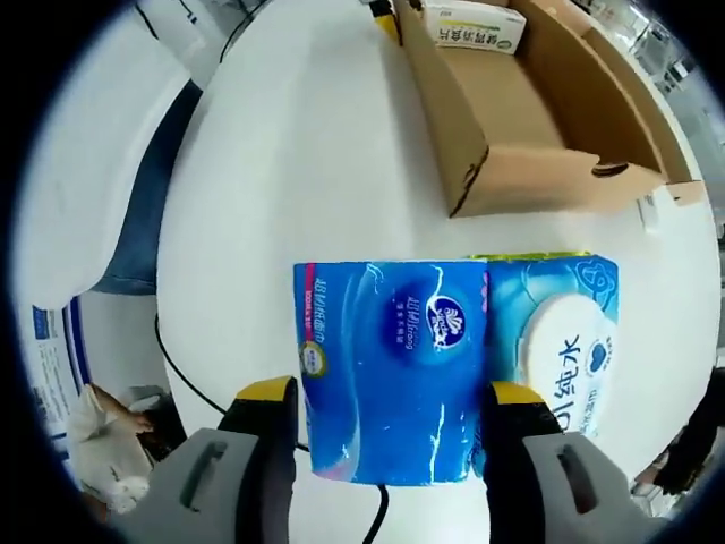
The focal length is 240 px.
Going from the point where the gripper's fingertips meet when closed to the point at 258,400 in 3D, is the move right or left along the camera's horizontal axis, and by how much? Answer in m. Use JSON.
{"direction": "left", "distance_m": 0.058}

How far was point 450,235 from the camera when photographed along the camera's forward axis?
0.16m

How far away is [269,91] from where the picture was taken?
7.35 inches

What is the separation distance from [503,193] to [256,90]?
28.6 centimetres

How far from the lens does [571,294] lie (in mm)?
91

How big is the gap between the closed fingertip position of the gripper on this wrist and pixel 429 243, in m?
0.09

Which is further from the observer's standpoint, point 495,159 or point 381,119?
point 381,119

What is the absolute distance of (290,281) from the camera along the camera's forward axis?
0.17 metres

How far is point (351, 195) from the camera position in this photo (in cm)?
16.8

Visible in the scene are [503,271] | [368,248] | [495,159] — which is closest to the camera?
[495,159]

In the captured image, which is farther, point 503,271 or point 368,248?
point 368,248

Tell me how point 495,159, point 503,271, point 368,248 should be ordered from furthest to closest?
1. point 368,248
2. point 503,271
3. point 495,159

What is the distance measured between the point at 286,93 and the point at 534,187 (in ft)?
0.81

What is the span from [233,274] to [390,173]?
14.9cm

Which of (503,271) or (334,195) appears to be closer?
(503,271)

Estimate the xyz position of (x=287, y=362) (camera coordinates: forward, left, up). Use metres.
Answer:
(0.164, 0.069, -0.065)

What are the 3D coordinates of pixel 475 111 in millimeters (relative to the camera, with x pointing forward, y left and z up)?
(76, -41, 69)

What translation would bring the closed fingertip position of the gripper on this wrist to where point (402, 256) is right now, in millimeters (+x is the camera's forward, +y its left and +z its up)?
(34, -5, 69)

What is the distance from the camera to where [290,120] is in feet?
0.59

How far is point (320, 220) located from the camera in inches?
6.64

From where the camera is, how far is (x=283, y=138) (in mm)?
178

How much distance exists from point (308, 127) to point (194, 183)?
0.14 m

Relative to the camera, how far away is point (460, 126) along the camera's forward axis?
9.6 centimetres

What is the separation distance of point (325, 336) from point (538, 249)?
162 mm

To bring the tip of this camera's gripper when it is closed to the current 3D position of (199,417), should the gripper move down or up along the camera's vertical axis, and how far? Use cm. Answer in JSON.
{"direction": "down", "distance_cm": 9.5}

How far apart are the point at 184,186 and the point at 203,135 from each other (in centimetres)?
7.0

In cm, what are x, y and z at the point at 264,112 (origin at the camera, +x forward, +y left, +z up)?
(18.4, 11.8, 17.0)
